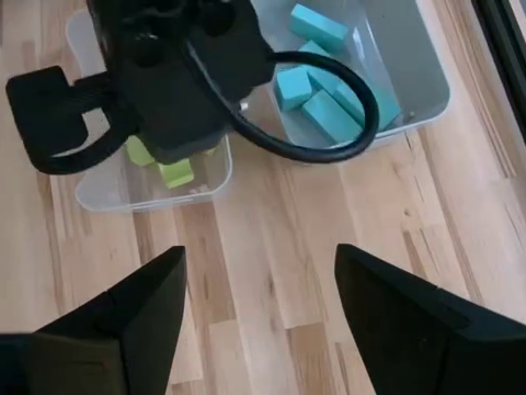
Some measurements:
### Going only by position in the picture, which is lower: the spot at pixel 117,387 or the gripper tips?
the spot at pixel 117,387

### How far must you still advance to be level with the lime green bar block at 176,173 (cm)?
~24.8 cm

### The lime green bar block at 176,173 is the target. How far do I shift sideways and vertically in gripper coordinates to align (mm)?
left: 66 mm and down: 47 mm

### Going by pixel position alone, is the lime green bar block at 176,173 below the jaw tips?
no

